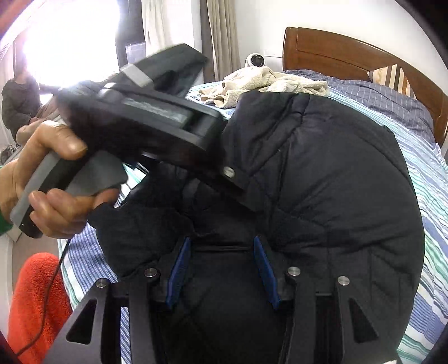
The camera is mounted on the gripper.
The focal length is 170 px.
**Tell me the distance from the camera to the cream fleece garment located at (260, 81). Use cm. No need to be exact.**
55

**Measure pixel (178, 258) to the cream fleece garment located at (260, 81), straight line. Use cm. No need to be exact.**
68

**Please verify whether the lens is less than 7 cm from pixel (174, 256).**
No

